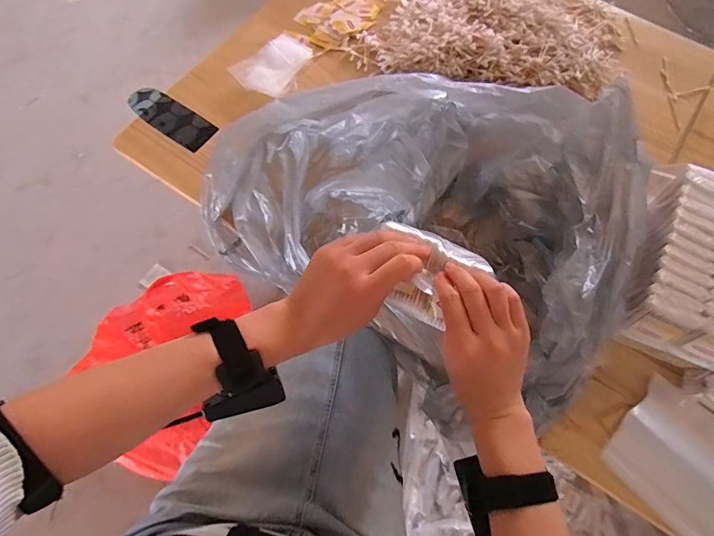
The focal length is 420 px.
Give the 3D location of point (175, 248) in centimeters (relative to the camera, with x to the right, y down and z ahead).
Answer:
(-48.8, -5.2, 117.5)

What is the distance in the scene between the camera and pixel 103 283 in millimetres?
1179

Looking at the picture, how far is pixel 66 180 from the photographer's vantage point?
126.2 cm

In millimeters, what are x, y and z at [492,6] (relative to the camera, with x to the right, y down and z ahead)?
(216, -415, 648)

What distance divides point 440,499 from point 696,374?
0.568 metres

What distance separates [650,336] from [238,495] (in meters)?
0.510

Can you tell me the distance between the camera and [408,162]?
473mm

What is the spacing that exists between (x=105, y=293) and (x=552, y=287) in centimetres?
114.7

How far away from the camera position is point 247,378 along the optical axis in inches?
14.11

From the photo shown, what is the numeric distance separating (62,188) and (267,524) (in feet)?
3.936

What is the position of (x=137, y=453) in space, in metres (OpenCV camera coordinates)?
(-0.442, 0.377, 0.882)

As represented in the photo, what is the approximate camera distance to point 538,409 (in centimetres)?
46.6

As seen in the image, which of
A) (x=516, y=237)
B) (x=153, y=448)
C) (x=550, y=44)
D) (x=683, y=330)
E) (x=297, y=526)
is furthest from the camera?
(x=153, y=448)

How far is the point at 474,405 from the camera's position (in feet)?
1.179

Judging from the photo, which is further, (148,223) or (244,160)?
(148,223)

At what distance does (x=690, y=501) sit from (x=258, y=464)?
507 mm

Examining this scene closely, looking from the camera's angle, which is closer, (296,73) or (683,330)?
(683,330)

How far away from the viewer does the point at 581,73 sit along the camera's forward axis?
0.648 meters

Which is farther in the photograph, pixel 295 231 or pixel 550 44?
pixel 550 44

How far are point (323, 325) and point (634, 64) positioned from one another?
725 mm

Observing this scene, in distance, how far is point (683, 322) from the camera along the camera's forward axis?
408mm

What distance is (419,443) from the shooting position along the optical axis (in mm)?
907

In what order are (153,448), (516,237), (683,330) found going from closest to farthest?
(683,330)
(516,237)
(153,448)
